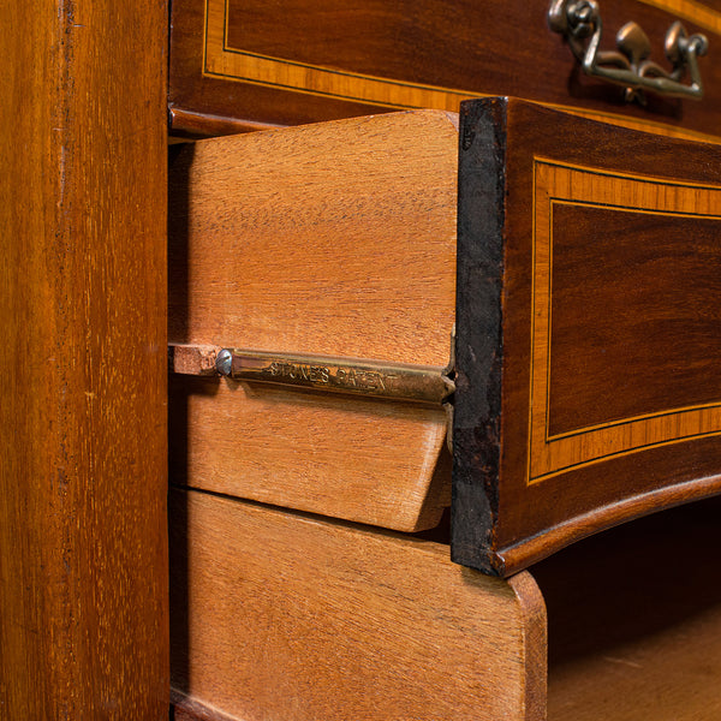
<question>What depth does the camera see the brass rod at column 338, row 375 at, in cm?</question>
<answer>47.1</answer>
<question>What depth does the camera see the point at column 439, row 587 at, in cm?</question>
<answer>45.7</answer>
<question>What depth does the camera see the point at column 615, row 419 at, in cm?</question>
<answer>46.9</answer>
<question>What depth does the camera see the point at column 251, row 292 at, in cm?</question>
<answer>51.0</answer>
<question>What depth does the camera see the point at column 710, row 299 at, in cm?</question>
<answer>49.5</answer>
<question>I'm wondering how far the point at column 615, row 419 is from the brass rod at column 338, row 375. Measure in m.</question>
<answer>0.094</answer>
